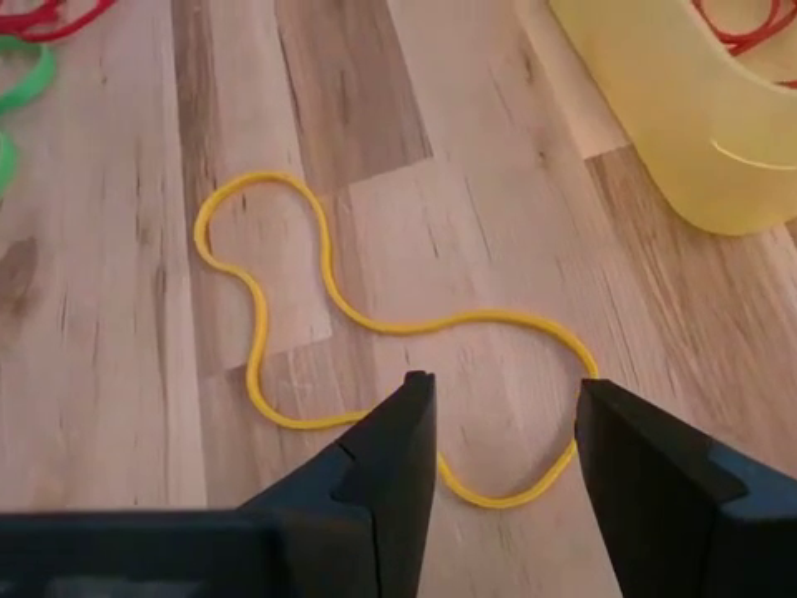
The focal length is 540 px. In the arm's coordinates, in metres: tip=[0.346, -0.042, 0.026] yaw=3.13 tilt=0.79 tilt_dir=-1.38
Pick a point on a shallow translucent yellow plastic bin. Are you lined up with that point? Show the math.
Shallow translucent yellow plastic bin: at (759, 150)
Going straight down, the gripper lands at: (530, 428)
Error right in the picture ~ 0.051 m
Error up in the picture ~ 0.043 m
Picture right, in the arm's axes = (cos(yaw), sin(yaw)) = (cos(3.13), sin(3.13)) = (-1.000, 0.012)
Picture up, in the arm's axes = (-sin(yaw), cos(yaw)) = (-0.012, -1.000)
Move = error right * picture right + error up * picture up = 0.051 * (-1.000, 0.012) + 0.043 * (-0.012, -1.000) = (-0.052, -0.042) m
New position = tip + move = (0.346, -0.042) + (-0.052, -0.042) = (0.294, -0.084) m
Length of the move = sqrt((-0.052)**2 + (-0.042)**2) = 0.067 m
Lined up (within 0.02 m)? 0.067 >= 0.02, so no
